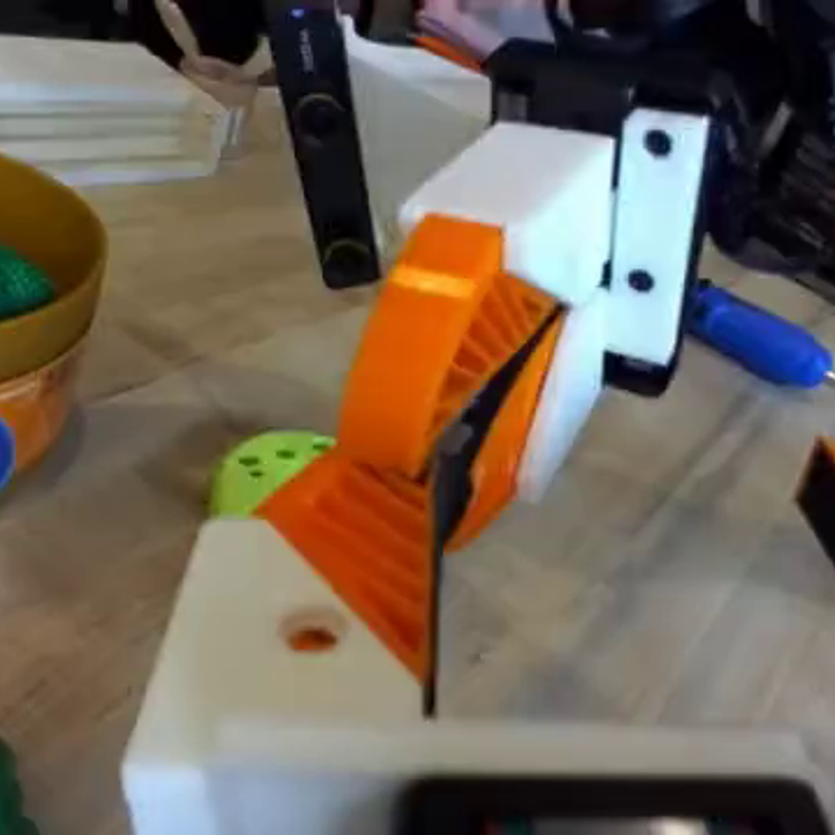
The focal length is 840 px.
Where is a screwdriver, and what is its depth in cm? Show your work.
Pixel: (766, 344)
Opposite edges: (755, 372), (782, 318)
Size in pixels = sqrt((782 - 755)^2 + (372 - 318)^2) = 60 px
True size: about 4.7 cm
Distance from the camera = focal length * true size / size in pixels = 840 * 4.7 / 60 = 65.8 cm
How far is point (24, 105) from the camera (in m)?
0.517
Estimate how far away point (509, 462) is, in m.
0.230
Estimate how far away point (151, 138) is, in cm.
58.8
